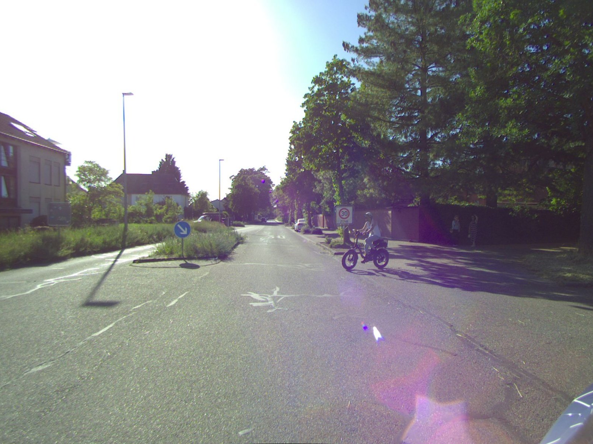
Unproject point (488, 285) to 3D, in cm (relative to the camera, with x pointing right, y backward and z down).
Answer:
(439, -852, 141)

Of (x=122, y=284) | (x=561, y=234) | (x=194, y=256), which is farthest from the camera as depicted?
(x=561, y=234)

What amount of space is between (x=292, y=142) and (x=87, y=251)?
10.2 m

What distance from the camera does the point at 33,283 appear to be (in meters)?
8.33

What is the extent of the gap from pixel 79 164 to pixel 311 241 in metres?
19.9

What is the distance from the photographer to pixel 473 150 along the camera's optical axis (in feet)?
61.8

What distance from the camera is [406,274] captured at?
992 cm

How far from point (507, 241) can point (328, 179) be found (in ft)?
34.6

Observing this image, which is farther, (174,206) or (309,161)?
(174,206)

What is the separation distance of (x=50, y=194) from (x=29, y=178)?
263 cm

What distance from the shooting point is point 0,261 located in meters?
11.0

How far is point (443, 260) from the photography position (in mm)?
12977

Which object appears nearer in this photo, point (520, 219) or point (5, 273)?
point (5, 273)

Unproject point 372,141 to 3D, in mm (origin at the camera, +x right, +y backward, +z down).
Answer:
(3438, -16624, -3513)

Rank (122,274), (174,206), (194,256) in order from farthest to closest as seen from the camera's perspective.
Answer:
(174,206) → (194,256) → (122,274)

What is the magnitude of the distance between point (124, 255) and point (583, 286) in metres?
14.7

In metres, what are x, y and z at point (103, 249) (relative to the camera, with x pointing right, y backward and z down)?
(-8.81, -16.68, 1.22)

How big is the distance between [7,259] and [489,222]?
23.4 m

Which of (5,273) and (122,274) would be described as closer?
(122,274)

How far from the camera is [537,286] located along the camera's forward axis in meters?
8.59

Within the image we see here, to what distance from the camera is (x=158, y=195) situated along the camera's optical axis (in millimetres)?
76419

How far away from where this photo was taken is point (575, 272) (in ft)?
31.6

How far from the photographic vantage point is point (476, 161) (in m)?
17.4
